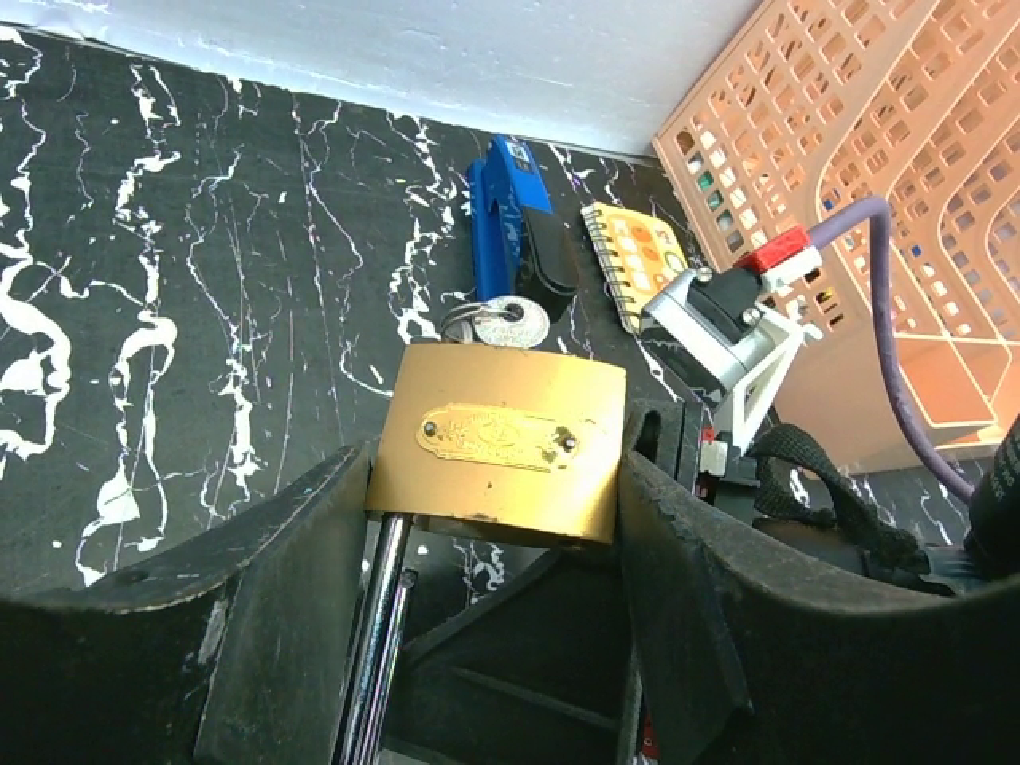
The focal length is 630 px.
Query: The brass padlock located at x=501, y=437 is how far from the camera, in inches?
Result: 6 in
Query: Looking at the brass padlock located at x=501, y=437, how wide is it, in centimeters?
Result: 5 cm
